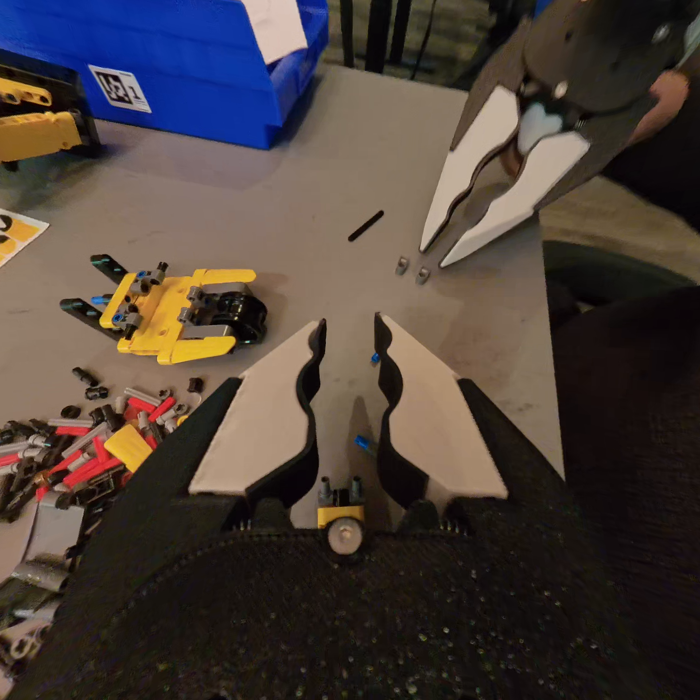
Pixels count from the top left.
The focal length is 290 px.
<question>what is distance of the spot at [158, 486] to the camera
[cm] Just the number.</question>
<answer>6.4</answer>
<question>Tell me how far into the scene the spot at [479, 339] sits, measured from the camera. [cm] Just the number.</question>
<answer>21.1</answer>
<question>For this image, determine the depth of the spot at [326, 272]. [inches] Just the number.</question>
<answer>9.0</answer>
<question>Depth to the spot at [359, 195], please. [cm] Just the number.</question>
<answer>27.3</answer>
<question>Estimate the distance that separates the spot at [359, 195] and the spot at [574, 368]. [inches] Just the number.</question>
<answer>9.0</answer>
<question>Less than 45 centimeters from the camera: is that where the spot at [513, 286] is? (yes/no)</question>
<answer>Yes.</answer>
